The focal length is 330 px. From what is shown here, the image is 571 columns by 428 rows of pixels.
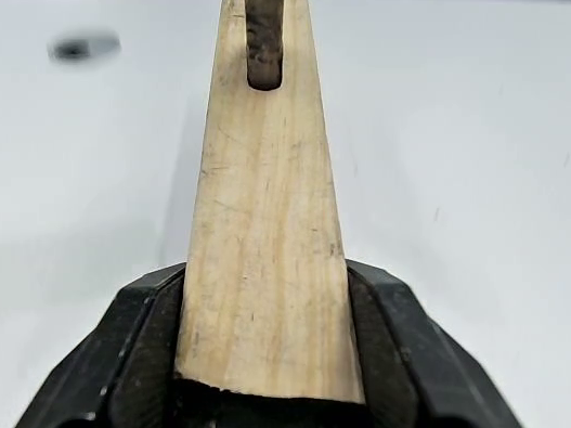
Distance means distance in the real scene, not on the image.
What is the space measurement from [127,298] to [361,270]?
0.056 metres

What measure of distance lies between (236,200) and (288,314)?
0.037 metres

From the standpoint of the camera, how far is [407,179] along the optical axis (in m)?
0.224

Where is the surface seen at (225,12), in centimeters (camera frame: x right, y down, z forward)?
(-2.6, -8.5, 14.9)

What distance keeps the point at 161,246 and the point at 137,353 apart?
0.417 ft

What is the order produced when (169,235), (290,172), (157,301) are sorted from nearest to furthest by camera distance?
(157,301), (290,172), (169,235)

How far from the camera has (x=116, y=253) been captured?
0.172 meters

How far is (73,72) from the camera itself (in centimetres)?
30.0

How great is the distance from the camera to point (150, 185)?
0.680 ft

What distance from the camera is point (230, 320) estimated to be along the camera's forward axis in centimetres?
7.5

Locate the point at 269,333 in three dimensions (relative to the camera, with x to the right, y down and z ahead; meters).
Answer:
(-0.004, 0.028, 0.074)

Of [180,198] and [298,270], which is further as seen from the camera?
[180,198]

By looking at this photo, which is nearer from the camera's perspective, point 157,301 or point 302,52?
point 157,301

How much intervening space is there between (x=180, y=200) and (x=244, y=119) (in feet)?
0.339

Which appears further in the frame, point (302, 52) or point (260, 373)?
point (302, 52)

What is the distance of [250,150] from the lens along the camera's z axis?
106 millimetres

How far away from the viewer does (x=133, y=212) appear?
0.628 feet

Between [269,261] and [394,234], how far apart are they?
0.126 metres

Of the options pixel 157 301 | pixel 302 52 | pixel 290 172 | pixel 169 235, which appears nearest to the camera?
pixel 157 301

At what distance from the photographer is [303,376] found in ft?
0.227

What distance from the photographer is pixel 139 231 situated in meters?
0.183

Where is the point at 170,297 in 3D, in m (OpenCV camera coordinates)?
(-0.027, 0.019, 0.074)

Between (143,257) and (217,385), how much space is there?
12.2 cm
